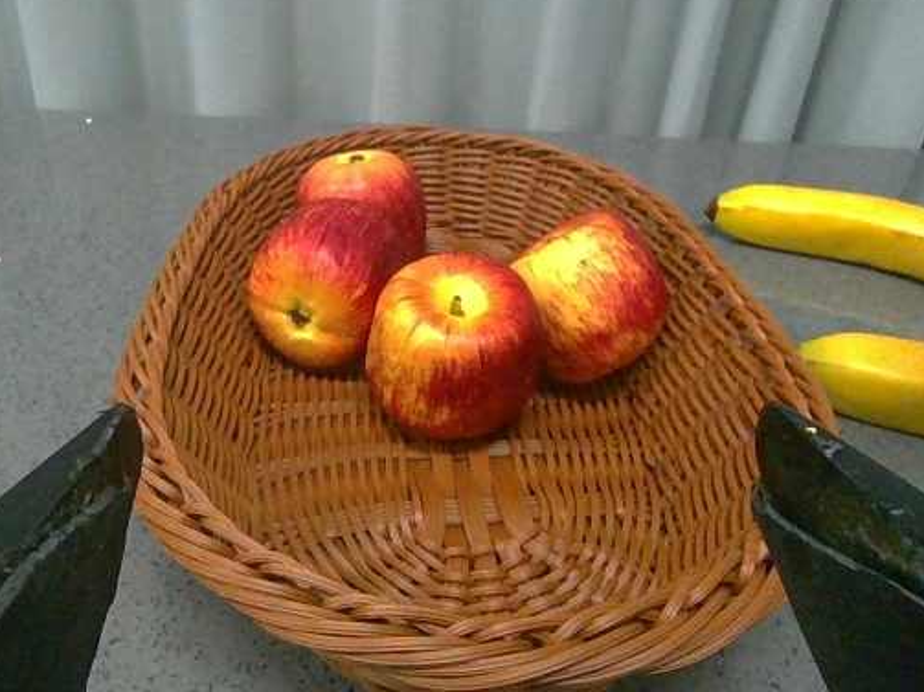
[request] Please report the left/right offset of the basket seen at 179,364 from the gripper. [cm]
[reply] Just about 7.7 cm to the left.
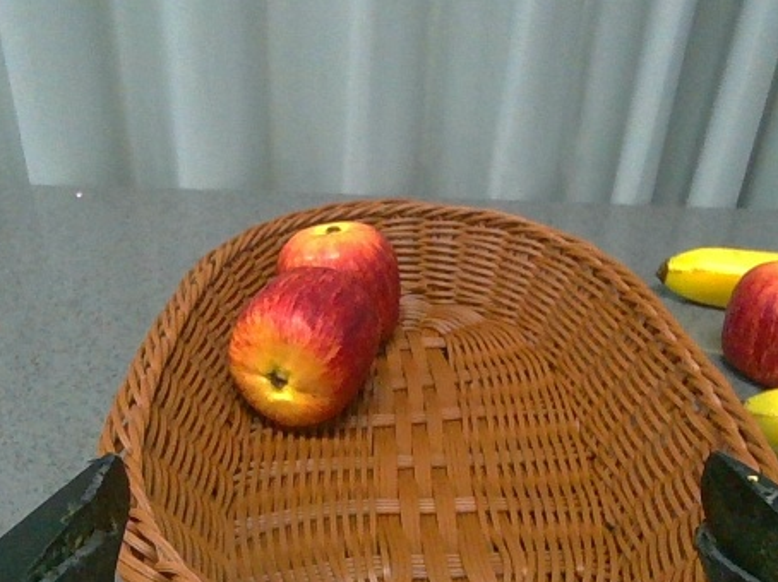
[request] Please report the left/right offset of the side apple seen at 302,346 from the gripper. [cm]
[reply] Just about 2.6 cm to the left.
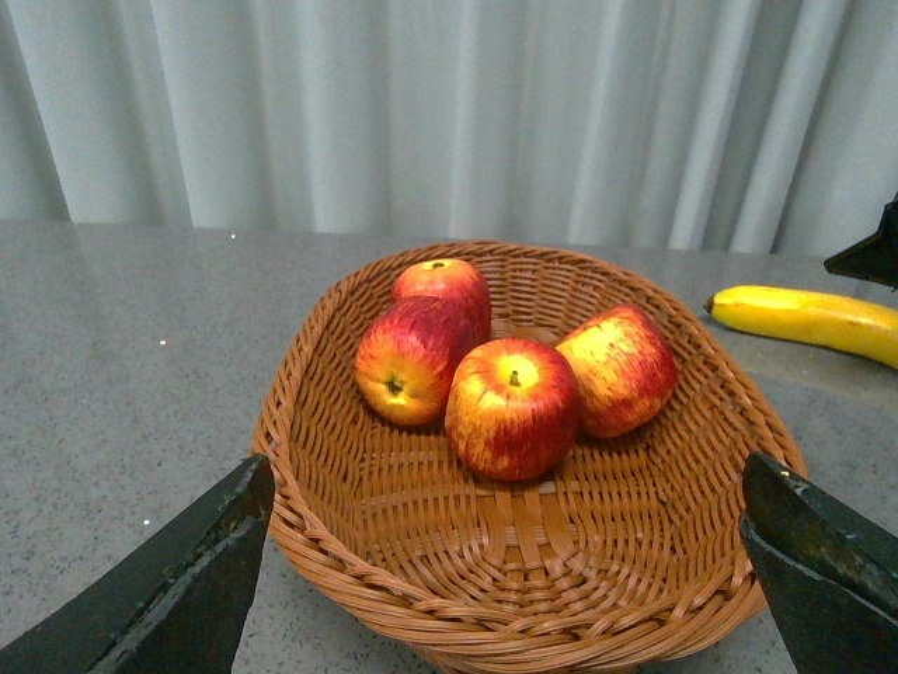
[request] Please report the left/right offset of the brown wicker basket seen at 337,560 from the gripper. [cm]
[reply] Just about 4.5 cm to the left.
